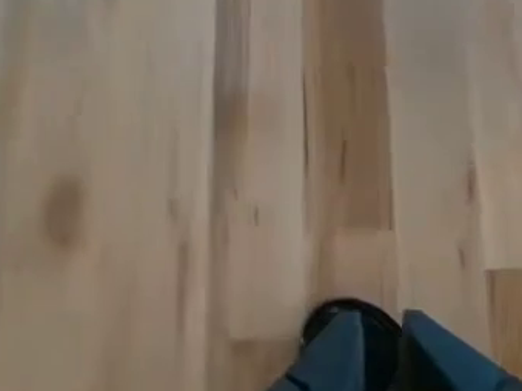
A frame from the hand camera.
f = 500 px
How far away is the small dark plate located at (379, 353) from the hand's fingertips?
About 0.124 m
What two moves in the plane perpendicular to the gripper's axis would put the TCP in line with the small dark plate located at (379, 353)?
Right by 0.009 m, down by 0.071 m
